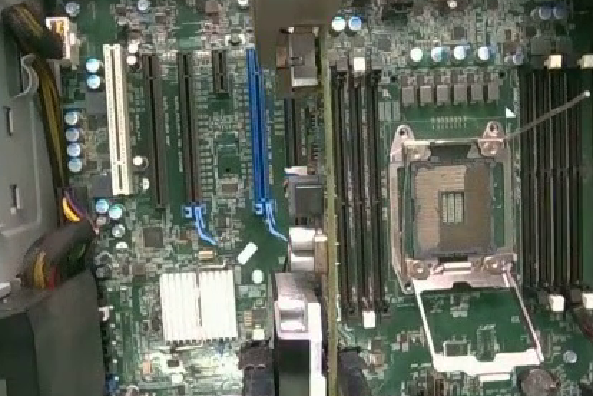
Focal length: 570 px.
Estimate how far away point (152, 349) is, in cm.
34.5
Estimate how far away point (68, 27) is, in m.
0.311
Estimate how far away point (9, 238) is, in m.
0.269
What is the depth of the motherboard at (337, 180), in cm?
34.4
